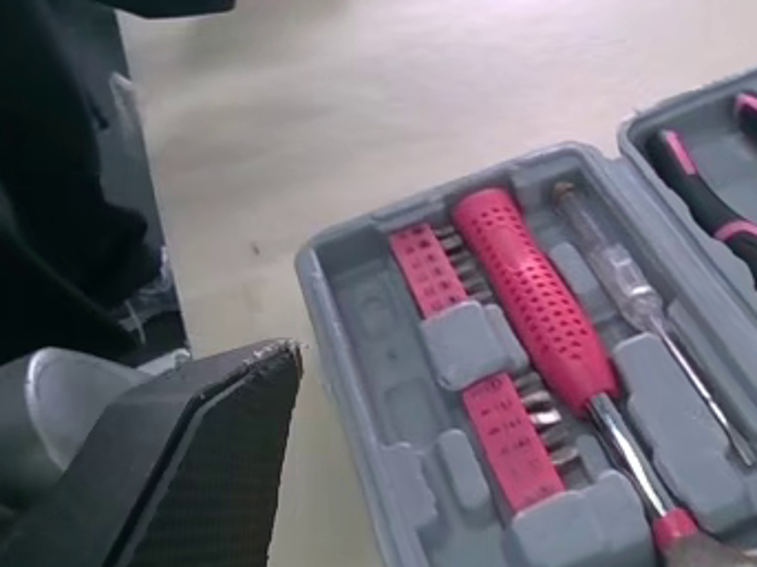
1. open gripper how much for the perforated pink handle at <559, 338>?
Looks like 0.022 metres.
